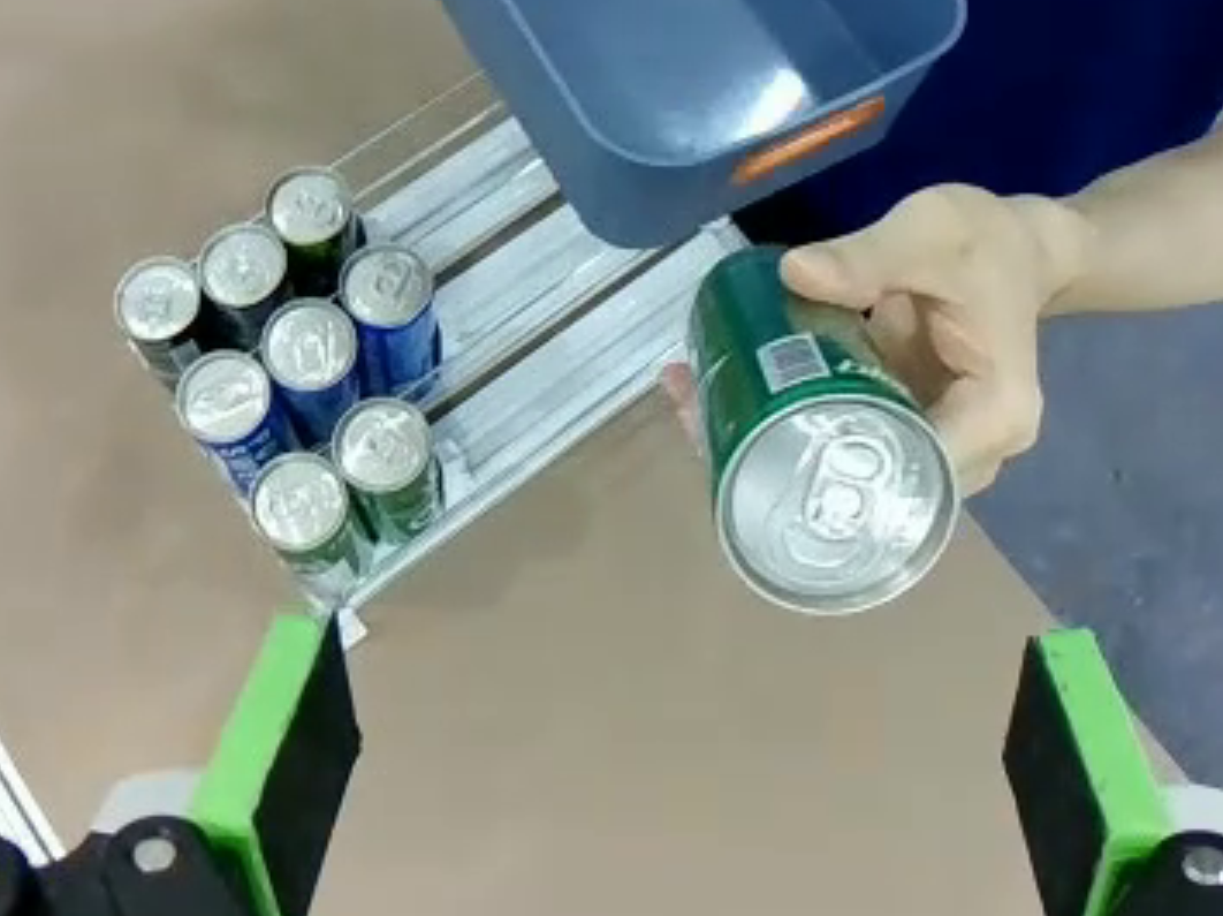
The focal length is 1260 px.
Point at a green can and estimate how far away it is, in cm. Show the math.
Location: (381, 440)
Opposite edges: (348, 489), (432, 447)
Apparent size = sqrt((432 - 348)^2 + (489 - 447)^2) = 94 px
Actual size ≈ 5.0 cm
Depth = focal length * actual size / apparent size = 1260 * 5.0 / 94 = 67.0 cm
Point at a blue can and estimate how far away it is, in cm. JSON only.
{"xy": [229, 413], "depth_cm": 66.7}
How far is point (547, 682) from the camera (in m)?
0.742
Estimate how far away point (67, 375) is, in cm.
83.6
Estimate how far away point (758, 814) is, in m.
0.702
